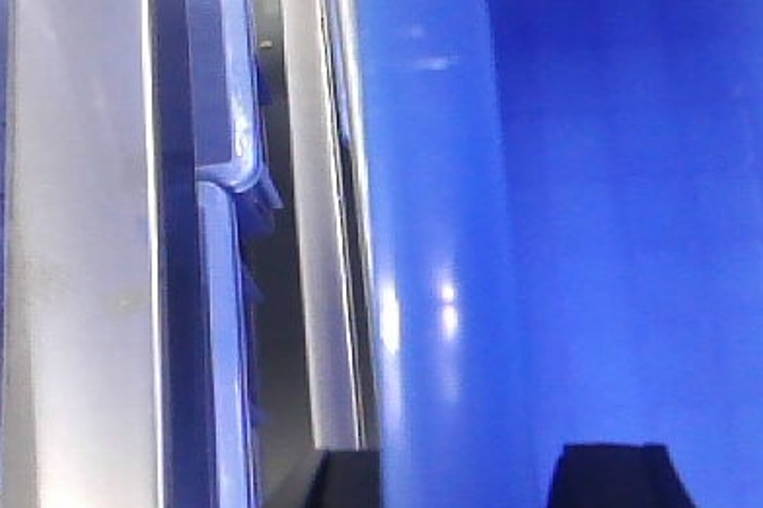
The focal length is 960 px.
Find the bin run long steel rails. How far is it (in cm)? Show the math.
Position in the image: (84, 203)
Edge pixels: (8, 261), (156, 261)
Size in pixels = 156 - 8 = 148 px
Actual size ≈ 3.7 cm
Distance from the camera = focal length × actual size / size in pixels = 960 × 3.7 / 148 = 24.0 cm
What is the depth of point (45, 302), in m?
0.244
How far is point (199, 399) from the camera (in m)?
0.259
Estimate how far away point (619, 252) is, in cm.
27.5
